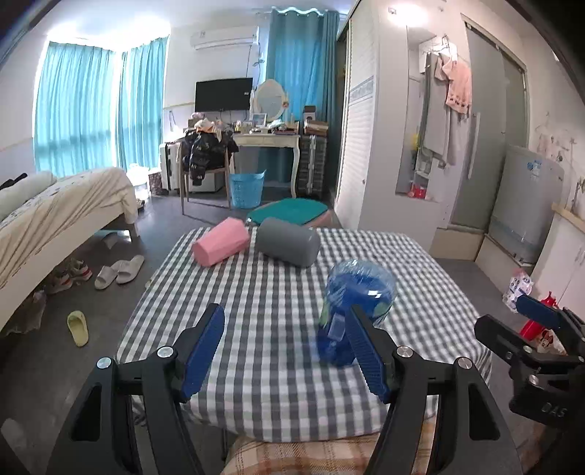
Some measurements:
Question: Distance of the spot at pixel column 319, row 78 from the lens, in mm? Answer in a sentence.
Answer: The range from the camera to the spot at pixel column 319, row 78 is 2115 mm.

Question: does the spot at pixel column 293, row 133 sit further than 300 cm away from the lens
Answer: No

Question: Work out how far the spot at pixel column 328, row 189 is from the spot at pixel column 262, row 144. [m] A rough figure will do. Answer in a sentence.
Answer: In the real scene, the spot at pixel column 328, row 189 and the spot at pixel column 262, row 144 are separated by 0.89 m, point to point.

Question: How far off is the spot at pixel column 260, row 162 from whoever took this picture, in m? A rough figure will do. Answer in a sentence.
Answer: Measured from the camera, the spot at pixel column 260, row 162 is 2.64 m away.

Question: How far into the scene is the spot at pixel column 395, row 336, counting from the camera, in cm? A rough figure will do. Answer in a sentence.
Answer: The spot at pixel column 395, row 336 appears at a camera distance of 27 cm.

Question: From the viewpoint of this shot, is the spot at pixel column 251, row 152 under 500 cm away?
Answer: Yes

